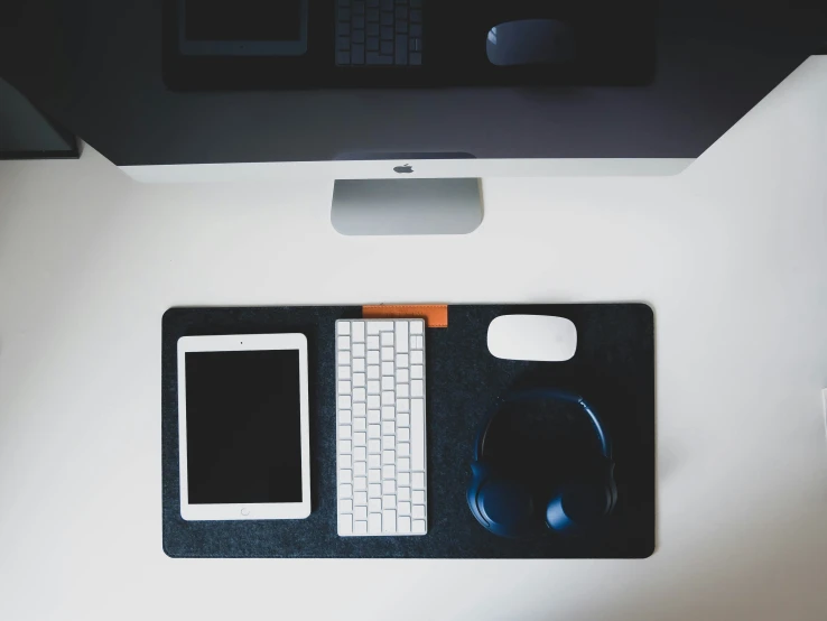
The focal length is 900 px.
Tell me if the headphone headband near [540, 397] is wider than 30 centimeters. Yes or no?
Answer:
no
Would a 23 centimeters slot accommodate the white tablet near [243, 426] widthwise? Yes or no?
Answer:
yes
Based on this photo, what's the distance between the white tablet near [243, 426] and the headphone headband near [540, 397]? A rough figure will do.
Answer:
about 38 centimeters
